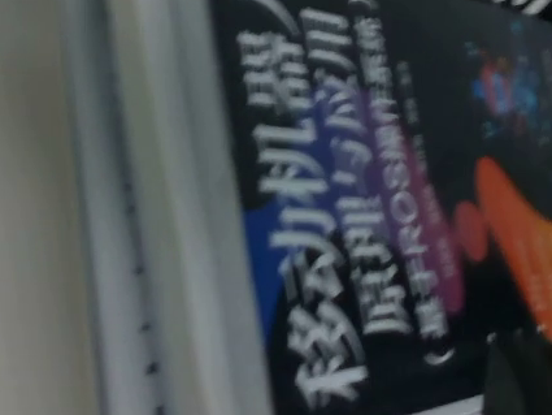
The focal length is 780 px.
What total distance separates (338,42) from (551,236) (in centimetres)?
14.5

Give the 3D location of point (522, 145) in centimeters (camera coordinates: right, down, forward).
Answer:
(11.7, -3.0, 37.8)

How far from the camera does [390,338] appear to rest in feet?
0.903

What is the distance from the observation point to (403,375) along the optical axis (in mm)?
274

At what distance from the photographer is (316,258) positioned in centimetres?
26.1

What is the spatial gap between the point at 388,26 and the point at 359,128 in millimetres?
60

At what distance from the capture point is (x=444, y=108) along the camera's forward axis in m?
0.342

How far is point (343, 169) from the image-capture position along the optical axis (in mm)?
284

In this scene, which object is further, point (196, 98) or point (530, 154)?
point (530, 154)

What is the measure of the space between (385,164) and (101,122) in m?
0.108

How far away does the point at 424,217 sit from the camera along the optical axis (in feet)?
1.013

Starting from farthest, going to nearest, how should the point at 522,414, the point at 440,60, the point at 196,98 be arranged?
the point at 440,60 > the point at 196,98 > the point at 522,414

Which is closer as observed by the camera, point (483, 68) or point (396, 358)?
point (396, 358)

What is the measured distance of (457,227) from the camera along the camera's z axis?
32.2cm

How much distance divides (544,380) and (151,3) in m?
0.205

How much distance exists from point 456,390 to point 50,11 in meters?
0.240

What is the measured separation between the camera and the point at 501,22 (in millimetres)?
403

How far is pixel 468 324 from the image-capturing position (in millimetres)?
309

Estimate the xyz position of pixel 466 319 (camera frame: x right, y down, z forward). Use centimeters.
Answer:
(7.3, 4.3, 30.9)

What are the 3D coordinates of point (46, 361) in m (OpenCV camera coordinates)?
(-0.089, 0.059, 0.302)

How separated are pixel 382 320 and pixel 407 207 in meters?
0.050

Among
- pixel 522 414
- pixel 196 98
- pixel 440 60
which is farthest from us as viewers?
pixel 440 60

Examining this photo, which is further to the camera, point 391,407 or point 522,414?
point 391,407
